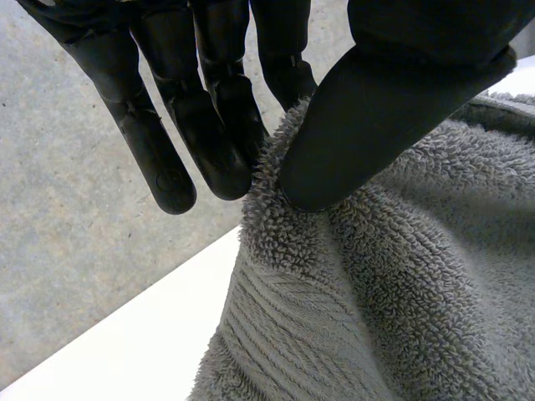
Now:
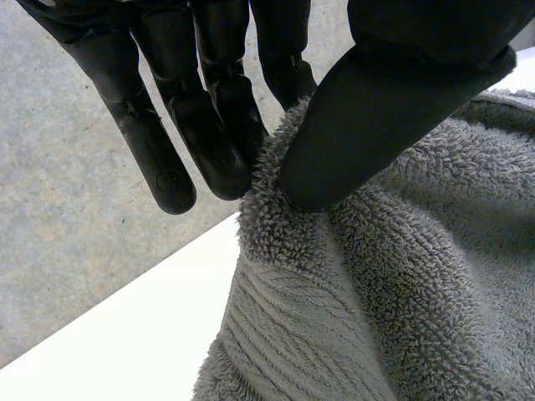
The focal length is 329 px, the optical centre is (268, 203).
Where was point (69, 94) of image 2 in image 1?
[77, 114]
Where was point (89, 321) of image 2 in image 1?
[97, 334]
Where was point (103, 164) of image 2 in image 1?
[109, 181]
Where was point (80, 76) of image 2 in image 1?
[87, 96]
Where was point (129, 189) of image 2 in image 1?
[135, 204]
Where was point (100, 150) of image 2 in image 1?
[107, 167]
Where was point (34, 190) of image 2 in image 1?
[44, 207]
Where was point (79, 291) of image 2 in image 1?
[88, 305]
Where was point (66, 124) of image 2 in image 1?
[74, 142]
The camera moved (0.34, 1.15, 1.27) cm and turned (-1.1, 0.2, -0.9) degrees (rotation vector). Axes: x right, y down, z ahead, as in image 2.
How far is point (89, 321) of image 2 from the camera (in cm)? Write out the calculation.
In image 1: (97, 334)
Lens distortion: small
Corrected for the turn = (97, 334) rotated by (1.1, -0.2, 0.9) degrees = (95, 324)
Parallax in x = 95 − 89 = 6 px, too small to triangulate
Depth by eye ≈ 52.1 cm
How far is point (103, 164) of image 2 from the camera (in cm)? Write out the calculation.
In image 1: (109, 181)
Lens distortion: small
Corrected for the turn = (109, 181) rotated by (1.1, -0.2, 0.9) degrees = (108, 172)
Parallax in y = 172 − 164 = 8 px, too small to triangulate
Depth by eye ≈ 55.3 cm
